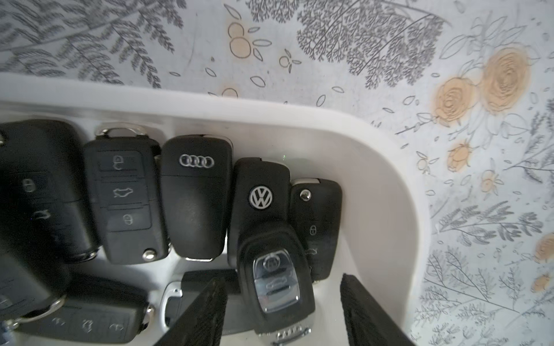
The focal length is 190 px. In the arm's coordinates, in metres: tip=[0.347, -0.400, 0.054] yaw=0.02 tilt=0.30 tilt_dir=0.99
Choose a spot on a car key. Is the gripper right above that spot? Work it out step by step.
Car key: at (277, 278)
Spot straight below the gripper: (277, 270)
Error right in the picture ≈ 0.000 m
Error up in the picture ≈ -0.006 m
Picture right, in the arm's axes = (cos(yaw), sin(yaw)) = (cos(0.02), sin(0.02)) = (1.000, 0.020)
Picture up, in the arm's axes = (-sin(yaw), cos(yaw)) = (-0.020, 1.000)
Move = error right × picture right + error up × picture up = 0.000 × (1.000, 0.020) + (-0.006) × (-0.020, 1.000) = (0.000, -0.006) m
New position = tip + move = (0.347, -0.400) + (0.000, -0.006) = (0.347, -0.406) m
Distance to move = √(0.000² + (-0.006)²) = 0.006 m
Lined up (within 0.02 m)? 0.006 < 0.02, so yes
